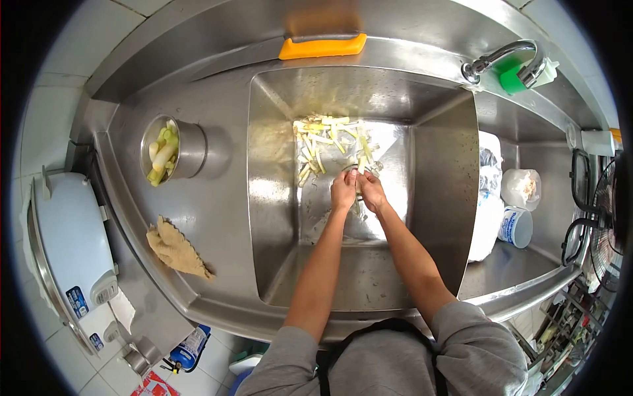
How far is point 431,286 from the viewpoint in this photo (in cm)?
29.4

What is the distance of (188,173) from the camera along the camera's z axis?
31.2 cm

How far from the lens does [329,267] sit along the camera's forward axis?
0.351 m

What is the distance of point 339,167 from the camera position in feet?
2.184

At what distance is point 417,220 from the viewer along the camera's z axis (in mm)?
605

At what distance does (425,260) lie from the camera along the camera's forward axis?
329mm

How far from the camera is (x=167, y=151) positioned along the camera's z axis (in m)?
0.231

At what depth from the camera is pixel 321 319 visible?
0.914ft

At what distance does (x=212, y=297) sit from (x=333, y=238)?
0.303 meters

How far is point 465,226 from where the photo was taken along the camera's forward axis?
12.94 inches

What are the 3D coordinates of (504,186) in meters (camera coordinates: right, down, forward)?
(0.738, -0.065, 0.550)

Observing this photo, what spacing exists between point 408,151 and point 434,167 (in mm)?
155

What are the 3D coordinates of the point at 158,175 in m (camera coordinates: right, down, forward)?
(-0.246, -0.041, 0.232)

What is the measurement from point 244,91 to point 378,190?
0.352 m

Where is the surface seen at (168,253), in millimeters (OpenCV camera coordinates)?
(-327, 108, 338)
